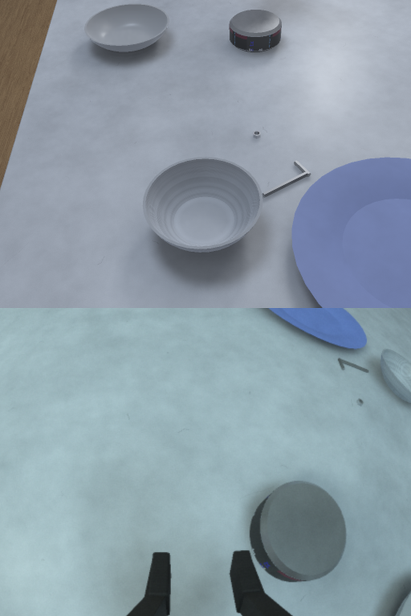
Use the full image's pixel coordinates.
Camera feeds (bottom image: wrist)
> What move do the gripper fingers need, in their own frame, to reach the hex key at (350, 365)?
It's 0.272 m to the right, 0.103 m up and 0.292 m forward.
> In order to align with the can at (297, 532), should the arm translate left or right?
Pretty sure it's right.
